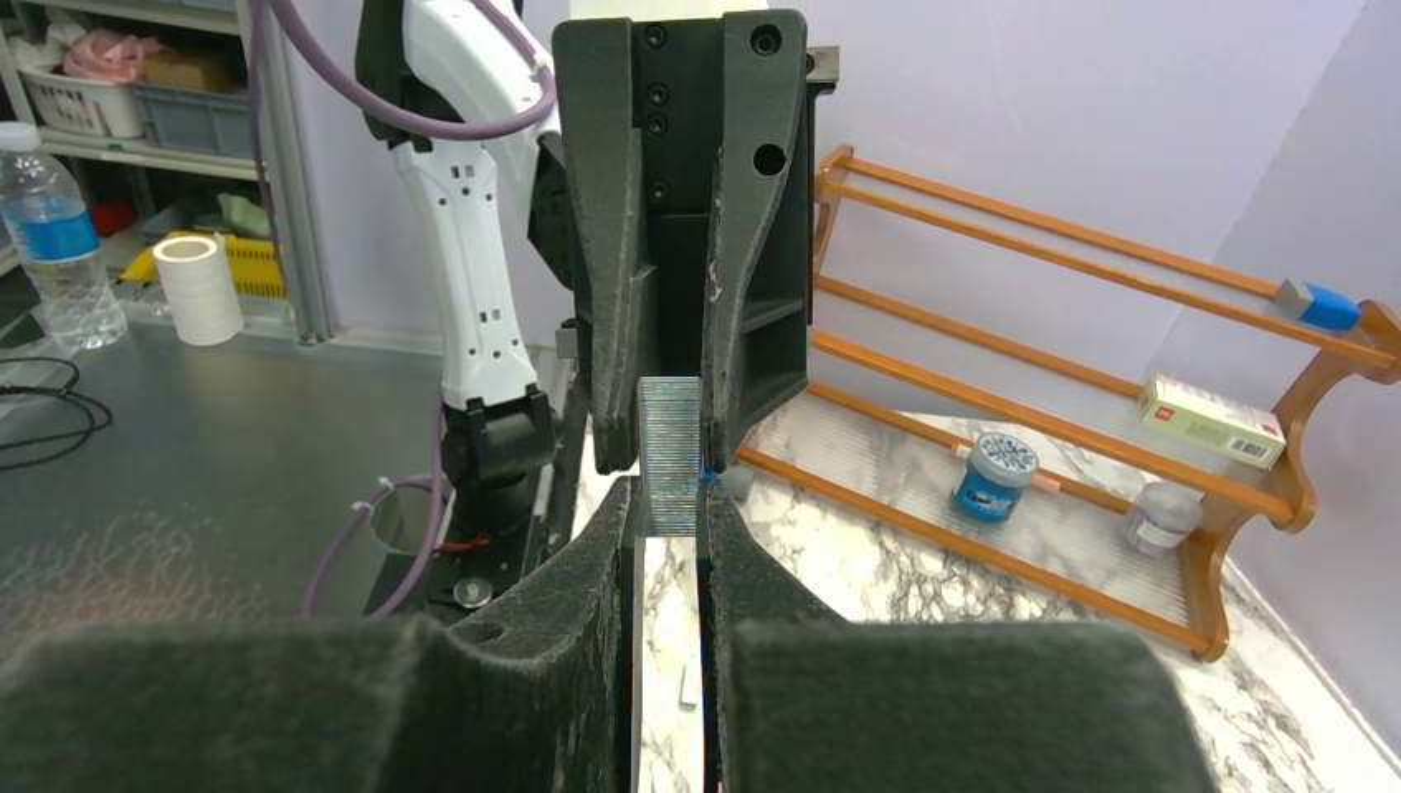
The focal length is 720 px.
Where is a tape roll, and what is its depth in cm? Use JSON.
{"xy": [192, 260], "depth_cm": 74.1}
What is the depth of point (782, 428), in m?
0.83
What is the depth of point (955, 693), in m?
0.03
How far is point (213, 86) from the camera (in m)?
2.00
